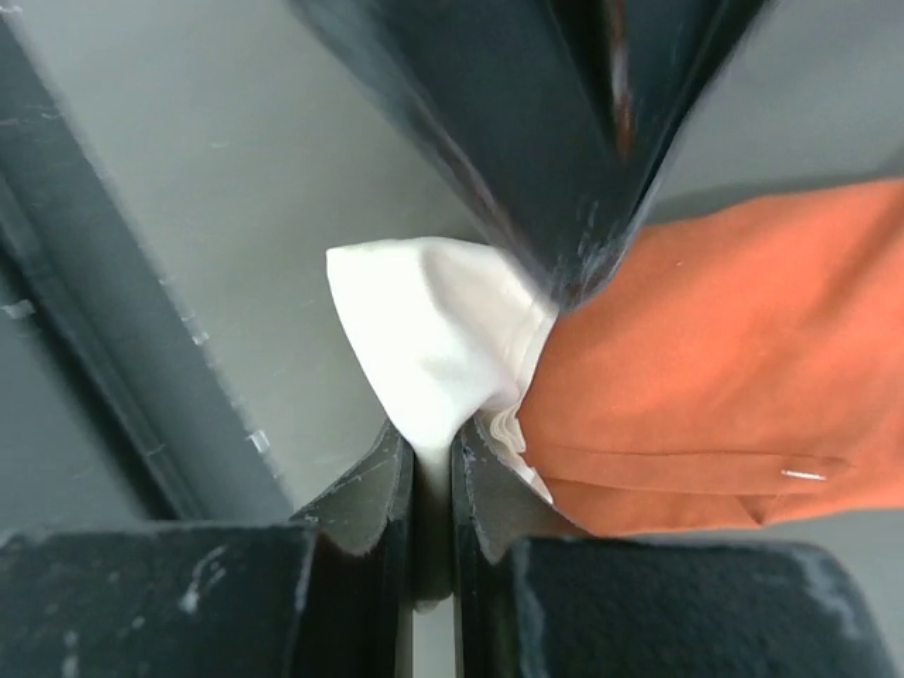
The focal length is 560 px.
Could you tell me how far to the left or right the orange cloth at (x=723, y=391) is from the fingers? right: 7.4 centimetres
